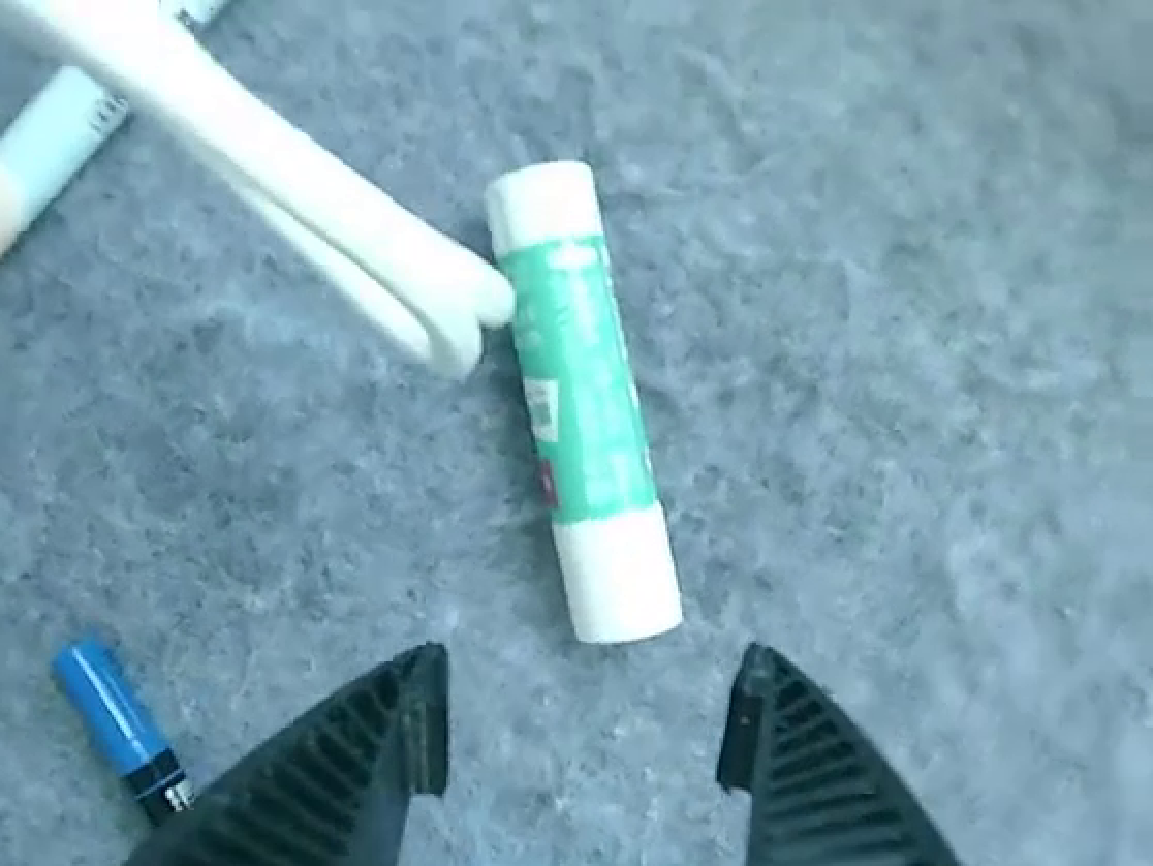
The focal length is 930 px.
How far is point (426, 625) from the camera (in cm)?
17.8
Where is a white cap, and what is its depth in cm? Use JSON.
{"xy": [618, 567], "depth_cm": 16.0}
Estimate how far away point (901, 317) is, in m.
0.175
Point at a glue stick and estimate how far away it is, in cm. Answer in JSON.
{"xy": [544, 215], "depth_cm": 15.7}
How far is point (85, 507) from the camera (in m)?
0.177
